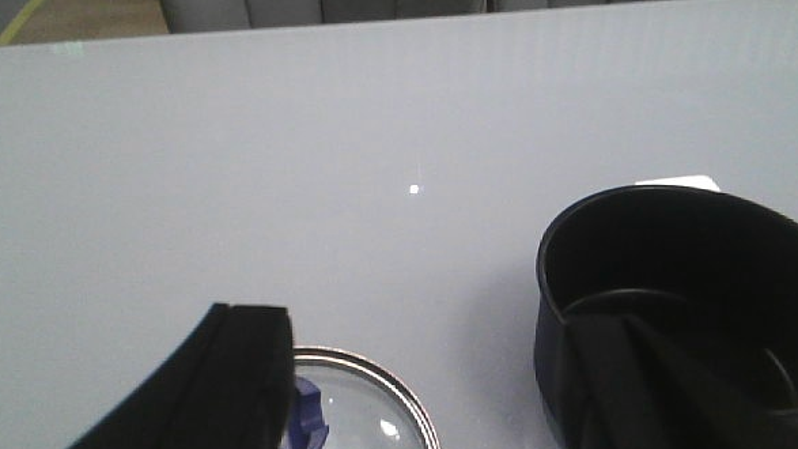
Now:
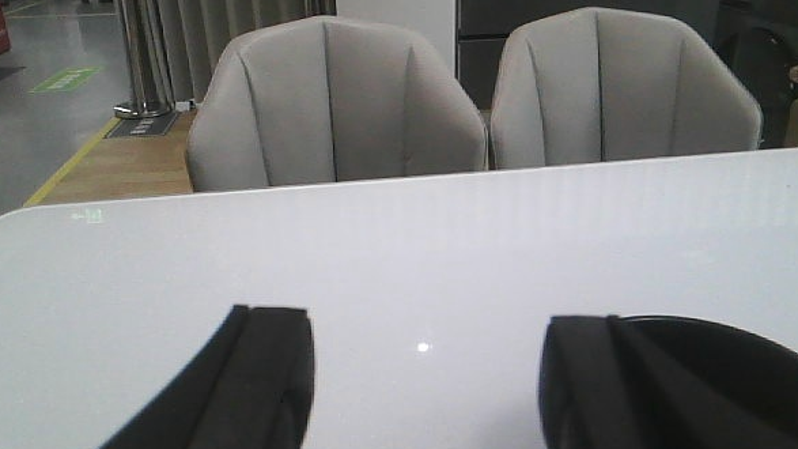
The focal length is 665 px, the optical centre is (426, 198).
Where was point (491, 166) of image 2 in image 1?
[489, 5]
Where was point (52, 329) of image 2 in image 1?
[28, 185]
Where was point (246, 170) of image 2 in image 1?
[224, 5]
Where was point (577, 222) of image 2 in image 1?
[579, 73]
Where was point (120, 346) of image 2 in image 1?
[100, 204]
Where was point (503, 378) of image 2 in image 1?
[496, 242]
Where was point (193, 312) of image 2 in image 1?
[175, 168]
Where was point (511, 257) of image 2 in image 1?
[508, 112]
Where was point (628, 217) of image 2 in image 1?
[634, 67]
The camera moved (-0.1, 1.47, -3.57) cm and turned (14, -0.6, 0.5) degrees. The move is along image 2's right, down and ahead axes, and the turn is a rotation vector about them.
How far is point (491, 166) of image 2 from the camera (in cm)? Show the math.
In image 1: (489, 5)
Lens distortion: small
Corrected for the turn = (489, 5) rotated by (-14, 0.6, -0.5) degrees = (493, 172)
Disparity in y = 172 - 166 = 6 px, too small to triangulate
Depth: about 114.9 cm
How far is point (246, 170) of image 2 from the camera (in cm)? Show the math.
In image 1: (224, 5)
Lens distortion: small
Corrected for the turn = (224, 5) rotated by (-14, 0.6, -0.5) degrees = (238, 175)
Disparity in x = 238 - 246 = -8 px, too small to triangulate
Depth: about 108.8 cm
